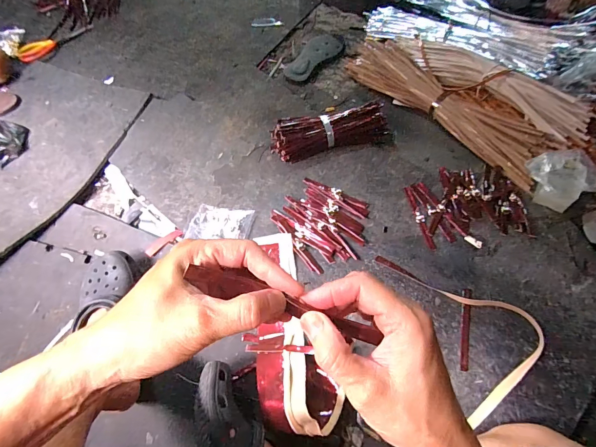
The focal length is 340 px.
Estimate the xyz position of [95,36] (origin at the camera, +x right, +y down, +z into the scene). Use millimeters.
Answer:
(-642, -591, 1075)

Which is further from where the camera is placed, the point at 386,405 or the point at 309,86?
the point at 309,86

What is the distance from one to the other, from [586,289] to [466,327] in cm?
22.6

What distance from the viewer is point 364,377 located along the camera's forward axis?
20.9 centimetres

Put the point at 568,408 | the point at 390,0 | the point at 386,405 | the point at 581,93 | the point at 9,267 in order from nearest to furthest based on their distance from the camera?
1. the point at 386,405
2. the point at 568,408
3. the point at 9,267
4. the point at 581,93
5. the point at 390,0

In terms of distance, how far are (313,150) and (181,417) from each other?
571 mm

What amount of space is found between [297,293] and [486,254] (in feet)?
1.74

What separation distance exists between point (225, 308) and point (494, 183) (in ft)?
2.30

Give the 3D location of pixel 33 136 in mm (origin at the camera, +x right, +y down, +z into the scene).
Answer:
(-697, -230, 895)

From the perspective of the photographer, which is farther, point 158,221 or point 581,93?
point 581,93

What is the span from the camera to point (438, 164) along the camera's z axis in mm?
754

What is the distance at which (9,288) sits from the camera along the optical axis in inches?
25.99

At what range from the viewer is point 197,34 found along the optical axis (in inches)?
39.73

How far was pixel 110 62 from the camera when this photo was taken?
3.256ft

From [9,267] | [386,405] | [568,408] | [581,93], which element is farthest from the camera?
[581,93]

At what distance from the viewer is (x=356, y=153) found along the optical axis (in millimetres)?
762

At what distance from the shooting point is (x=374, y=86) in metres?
0.89

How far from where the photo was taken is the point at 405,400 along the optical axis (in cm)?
20.8

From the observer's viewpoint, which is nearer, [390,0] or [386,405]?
[386,405]

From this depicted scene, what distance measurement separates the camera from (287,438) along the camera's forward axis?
1.803 ft

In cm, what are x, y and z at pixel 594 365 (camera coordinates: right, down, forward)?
(47.2, 22.5, 53.9)

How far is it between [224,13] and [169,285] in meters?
1.09

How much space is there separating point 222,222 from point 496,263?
535mm
